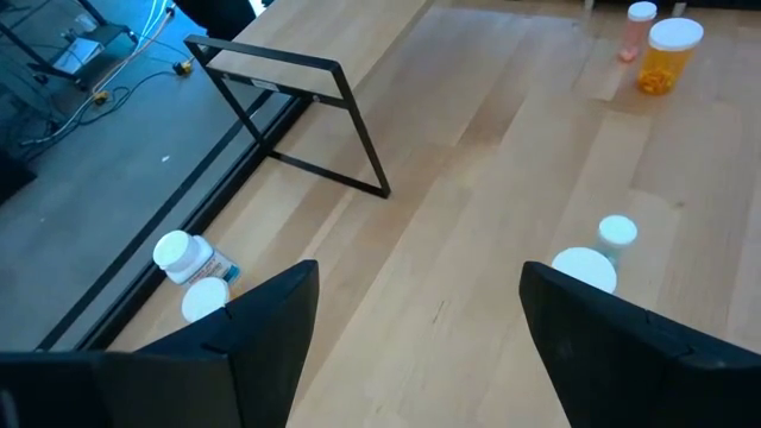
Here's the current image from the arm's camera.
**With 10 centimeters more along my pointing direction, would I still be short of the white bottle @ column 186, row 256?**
Yes.

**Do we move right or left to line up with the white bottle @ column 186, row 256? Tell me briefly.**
Easy: left.

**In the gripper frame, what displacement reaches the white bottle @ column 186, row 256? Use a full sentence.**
Move 20.6 centimeters to the left, 11.0 centimeters down and 24.5 centimeters forward.

